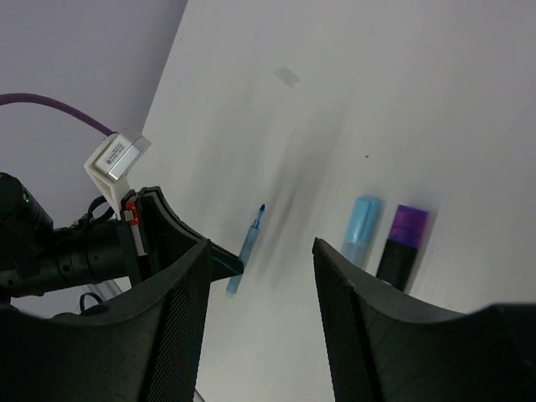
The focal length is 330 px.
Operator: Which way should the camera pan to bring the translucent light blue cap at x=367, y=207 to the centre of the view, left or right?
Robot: right
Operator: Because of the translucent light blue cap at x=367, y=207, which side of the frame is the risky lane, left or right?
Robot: right
